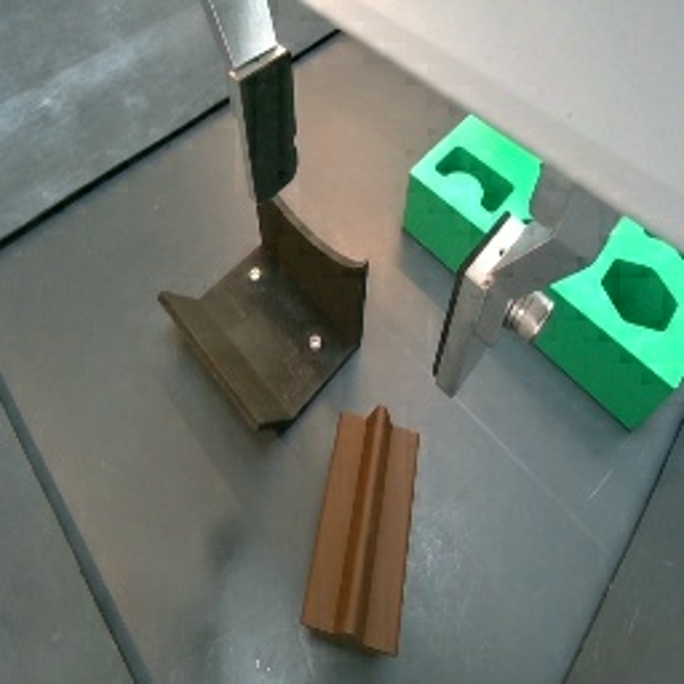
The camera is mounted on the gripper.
I want to know how far the spot at (431, 220) is from the camera. (Unit: centimeters) Format: JSON
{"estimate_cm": 37.0}
Locate any fixture and estimate the distance from the camera (centimeters). Format: JSON
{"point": [268, 316], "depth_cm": 34.7}
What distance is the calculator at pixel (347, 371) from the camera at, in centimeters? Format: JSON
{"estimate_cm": null}
